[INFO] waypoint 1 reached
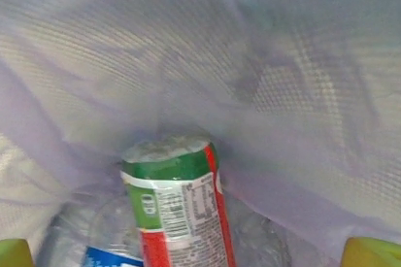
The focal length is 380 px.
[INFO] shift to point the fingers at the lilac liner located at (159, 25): left 0.010 metres, then up 0.038 metres
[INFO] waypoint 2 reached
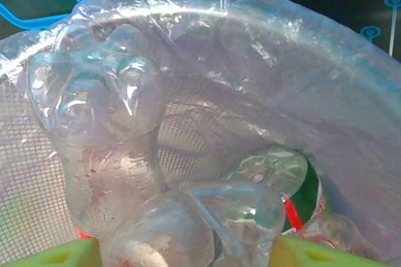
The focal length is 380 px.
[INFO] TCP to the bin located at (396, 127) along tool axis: 0.035 metres
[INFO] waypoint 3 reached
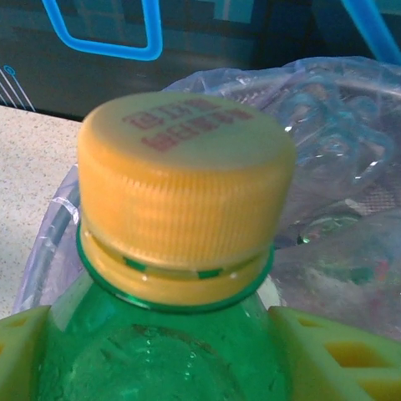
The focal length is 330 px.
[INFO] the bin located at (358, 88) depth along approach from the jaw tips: 0.108 metres
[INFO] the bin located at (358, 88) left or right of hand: right
